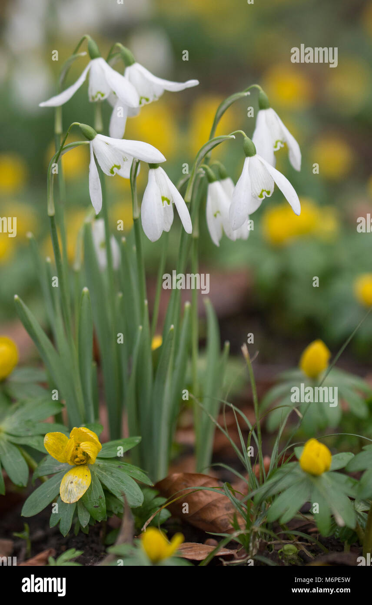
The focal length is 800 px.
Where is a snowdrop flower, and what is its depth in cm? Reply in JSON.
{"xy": [98, 83], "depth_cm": 27.0}
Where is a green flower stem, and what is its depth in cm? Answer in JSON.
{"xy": [137, 236], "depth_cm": 27.4}
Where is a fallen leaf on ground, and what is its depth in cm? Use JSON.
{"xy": [198, 502], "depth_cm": 28.5}
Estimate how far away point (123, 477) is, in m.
0.262
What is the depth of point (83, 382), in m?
0.297
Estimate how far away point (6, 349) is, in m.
0.311
